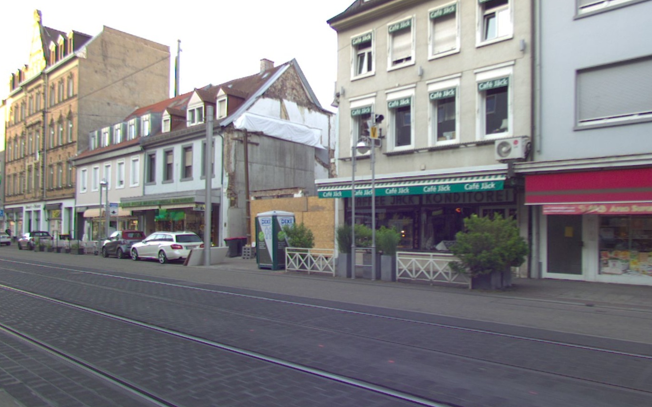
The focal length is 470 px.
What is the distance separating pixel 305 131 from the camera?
1230 inches

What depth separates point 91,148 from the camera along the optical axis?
41.5m

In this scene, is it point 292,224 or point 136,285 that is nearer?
point 136,285

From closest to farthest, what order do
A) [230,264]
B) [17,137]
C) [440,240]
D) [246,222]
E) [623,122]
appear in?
[623,122]
[440,240]
[230,264]
[246,222]
[17,137]

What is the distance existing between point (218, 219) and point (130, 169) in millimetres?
10604

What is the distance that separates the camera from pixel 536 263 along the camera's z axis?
49.3ft

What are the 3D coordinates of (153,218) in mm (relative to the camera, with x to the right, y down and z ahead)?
(-12113, 1061, 33359)

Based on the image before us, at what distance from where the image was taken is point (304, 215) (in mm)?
22417

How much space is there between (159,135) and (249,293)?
84.9ft

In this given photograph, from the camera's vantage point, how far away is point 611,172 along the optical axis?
1253cm

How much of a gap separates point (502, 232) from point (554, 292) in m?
1.94

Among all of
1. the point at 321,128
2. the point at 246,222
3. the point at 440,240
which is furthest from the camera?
the point at 321,128

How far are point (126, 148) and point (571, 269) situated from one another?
99.0 feet

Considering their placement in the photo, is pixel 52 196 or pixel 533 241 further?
pixel 52 196

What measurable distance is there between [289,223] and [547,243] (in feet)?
31.4

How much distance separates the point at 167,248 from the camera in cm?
2216

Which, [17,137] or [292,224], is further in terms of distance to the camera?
[17,137]

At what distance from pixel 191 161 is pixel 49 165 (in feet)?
80.2

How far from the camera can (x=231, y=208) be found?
26665 millimetres

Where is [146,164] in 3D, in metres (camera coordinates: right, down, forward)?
(-12.43, -2.58, 33.08)

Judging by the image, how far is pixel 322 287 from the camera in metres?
13.1

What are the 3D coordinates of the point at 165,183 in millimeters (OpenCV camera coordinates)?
(-10556, -1256, 31267)

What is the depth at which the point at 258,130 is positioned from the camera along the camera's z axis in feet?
92.5
